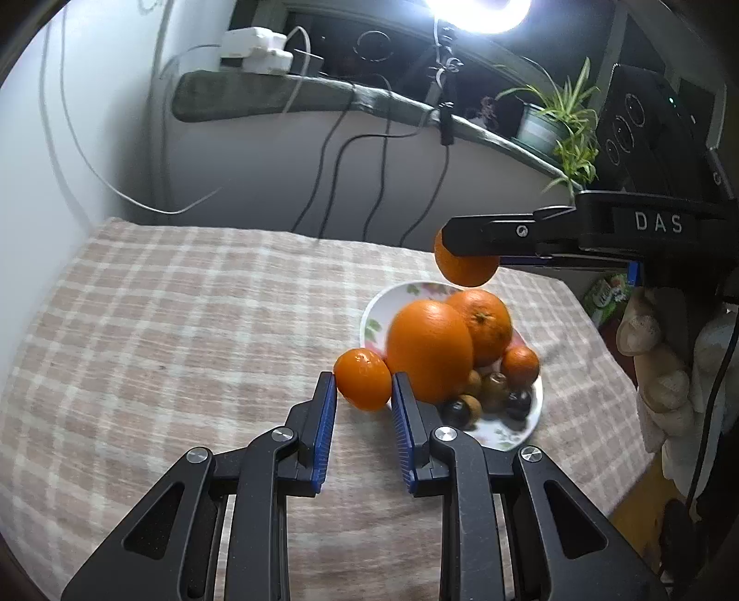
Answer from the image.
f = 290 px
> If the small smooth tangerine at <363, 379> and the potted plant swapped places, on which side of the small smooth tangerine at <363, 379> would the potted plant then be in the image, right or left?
Left
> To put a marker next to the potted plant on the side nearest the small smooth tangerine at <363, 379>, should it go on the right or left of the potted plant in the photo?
Left
